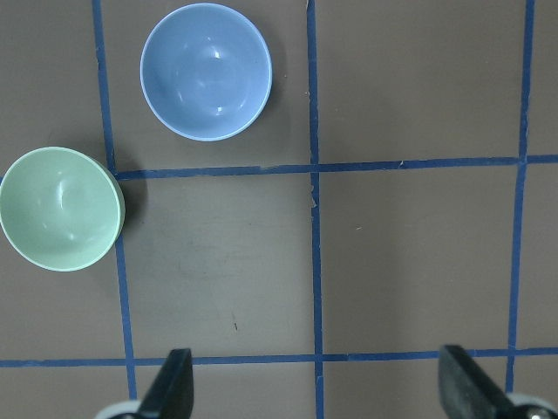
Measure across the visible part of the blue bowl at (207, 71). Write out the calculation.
Actual size ≈ 13.5 cm
Edge pixels: (140, 72), (272, 72)
Size in the image = 272 − 140 = 132 px
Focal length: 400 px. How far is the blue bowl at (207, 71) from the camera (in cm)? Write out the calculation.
Distance = focal length × actual size ÷ size in the image = 400 × 13.5 ÷ 132 = 40.9 cm
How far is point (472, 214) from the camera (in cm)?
47.8
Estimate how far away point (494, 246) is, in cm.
48.3
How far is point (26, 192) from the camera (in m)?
0.456
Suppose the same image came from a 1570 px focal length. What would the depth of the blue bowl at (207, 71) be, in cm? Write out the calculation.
Distance = focal length × actual size ÷ size in the image = 1570 × 13.5 ÷ 132 = 160.6 cm
